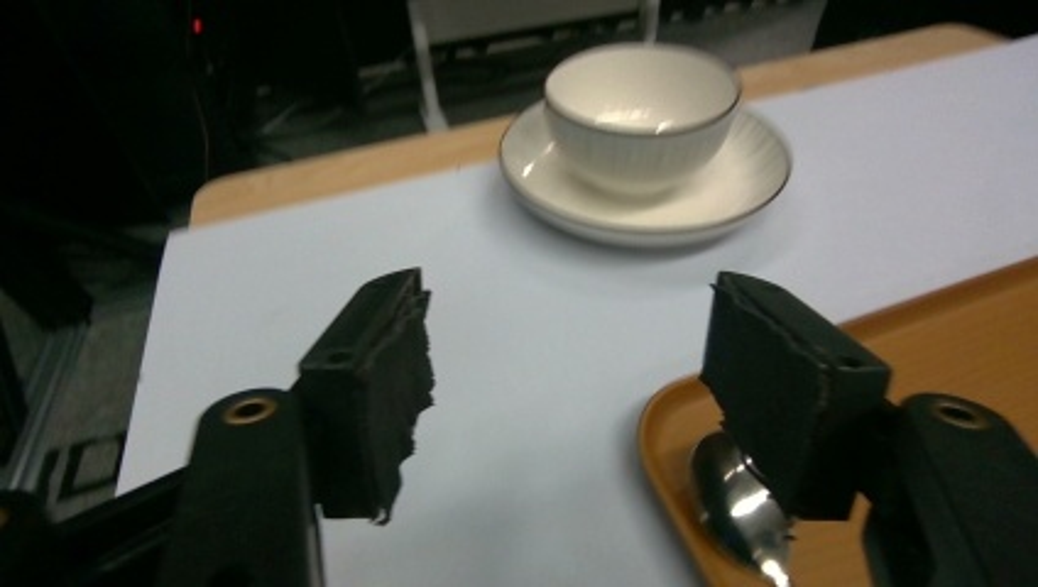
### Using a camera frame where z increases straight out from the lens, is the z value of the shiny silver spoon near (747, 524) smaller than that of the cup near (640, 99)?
yes

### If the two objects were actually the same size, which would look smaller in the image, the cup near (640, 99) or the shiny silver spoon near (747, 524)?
the cup

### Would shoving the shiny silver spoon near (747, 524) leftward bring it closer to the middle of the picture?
yes

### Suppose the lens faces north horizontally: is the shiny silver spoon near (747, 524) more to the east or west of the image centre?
east

